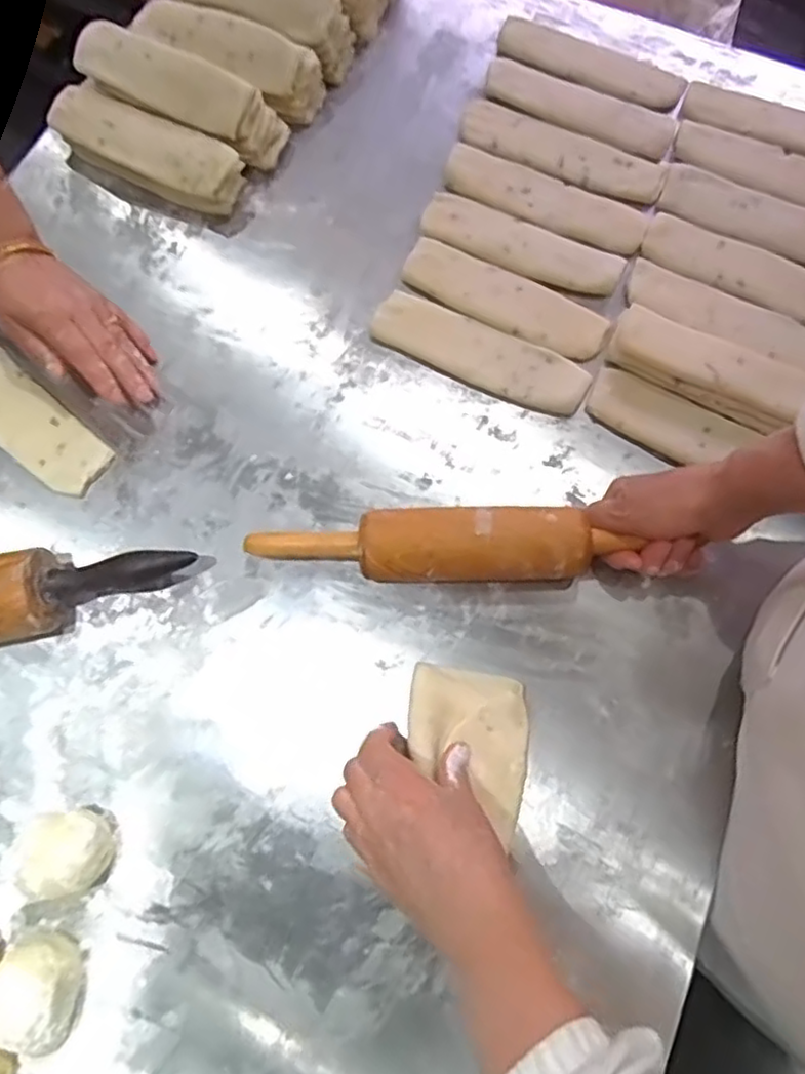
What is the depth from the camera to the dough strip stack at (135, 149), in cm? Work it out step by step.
Edges: (51, 107), (240, 193)
Physical size across the line of sight ~ 19.6 cm
Size in the image = sqrt((240 - 51)**2 + (193 - 107)**2) = 208 px
Focal length ~ 670 px
Depth = focal length * physical size / size in the image = 670 * 19.6 / 208 = 63.1 cm
